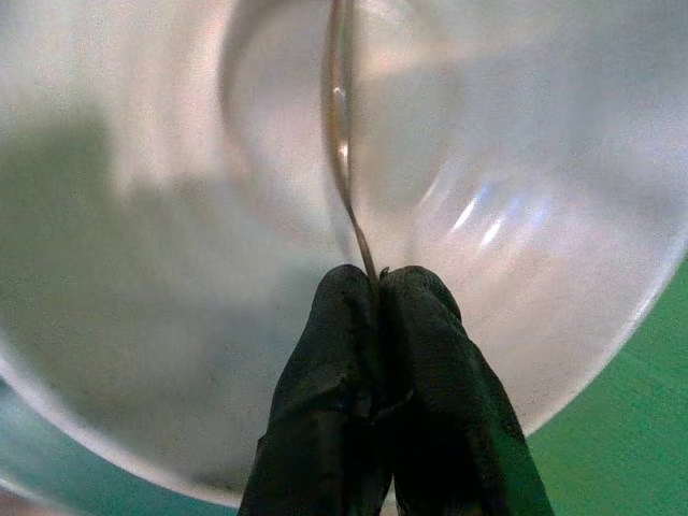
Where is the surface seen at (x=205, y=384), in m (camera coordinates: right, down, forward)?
(-0.031, 0.030, 0.100)

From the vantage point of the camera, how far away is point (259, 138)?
10.8 centimetres

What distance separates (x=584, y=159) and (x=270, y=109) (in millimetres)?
93

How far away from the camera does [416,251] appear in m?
0.140

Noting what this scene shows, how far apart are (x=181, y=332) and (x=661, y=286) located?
0.136 meters

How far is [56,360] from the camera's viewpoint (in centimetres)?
7.9

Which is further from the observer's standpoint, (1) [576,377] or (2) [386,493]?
(1) [576,377]

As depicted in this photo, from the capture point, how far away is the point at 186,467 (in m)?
0.087

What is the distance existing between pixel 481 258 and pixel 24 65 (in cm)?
12.4

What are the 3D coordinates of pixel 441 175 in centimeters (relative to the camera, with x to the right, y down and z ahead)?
(3.0, -2.4, 13.6)

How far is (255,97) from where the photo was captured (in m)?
0.105

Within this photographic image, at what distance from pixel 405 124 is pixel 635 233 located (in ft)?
0.240

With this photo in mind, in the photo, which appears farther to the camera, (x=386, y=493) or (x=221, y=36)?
(x=221, y=36)

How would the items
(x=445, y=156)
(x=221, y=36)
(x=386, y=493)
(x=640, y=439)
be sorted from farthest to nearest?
(x=640, y=439) → (x=445, y=156) → (x=221, y=36) → (x=386, y=493)

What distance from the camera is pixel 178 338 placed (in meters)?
0.100

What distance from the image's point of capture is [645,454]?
0.181 meters

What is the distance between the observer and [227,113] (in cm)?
10.4

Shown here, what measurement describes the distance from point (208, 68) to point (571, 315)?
123 millimetres

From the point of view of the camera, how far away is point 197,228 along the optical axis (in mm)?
105

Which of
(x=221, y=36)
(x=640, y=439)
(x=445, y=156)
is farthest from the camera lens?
(x=640, y=439)

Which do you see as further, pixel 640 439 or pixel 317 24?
pixel 640 439

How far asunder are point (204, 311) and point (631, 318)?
12.6 centimetres

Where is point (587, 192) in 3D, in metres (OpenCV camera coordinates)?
(0.074, -0.018, 0.131)
